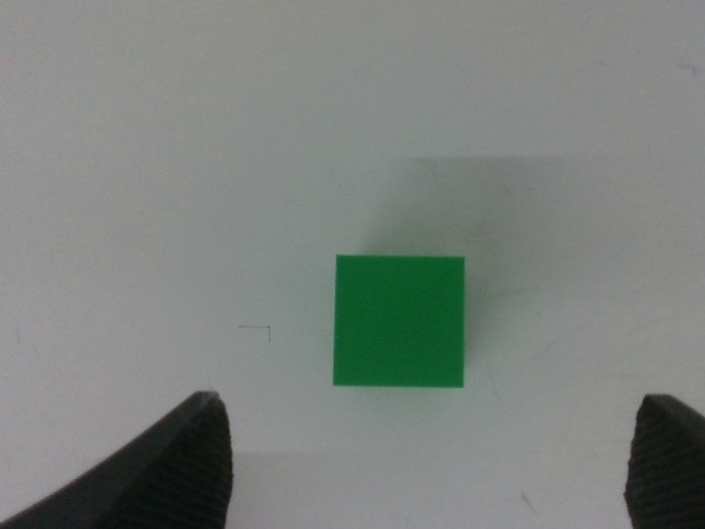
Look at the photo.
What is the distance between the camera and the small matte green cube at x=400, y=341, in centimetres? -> The depth is 24.6 cm.
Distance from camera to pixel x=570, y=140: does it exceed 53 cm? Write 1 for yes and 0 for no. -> 0
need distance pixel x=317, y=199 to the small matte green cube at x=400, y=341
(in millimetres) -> I get 91 mm.
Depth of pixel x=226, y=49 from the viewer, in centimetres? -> Pixel x=226, y=49 sits about 31.9 cm away.
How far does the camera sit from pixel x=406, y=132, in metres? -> About 0.308 m.
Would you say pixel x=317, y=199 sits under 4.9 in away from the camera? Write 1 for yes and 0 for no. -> 0
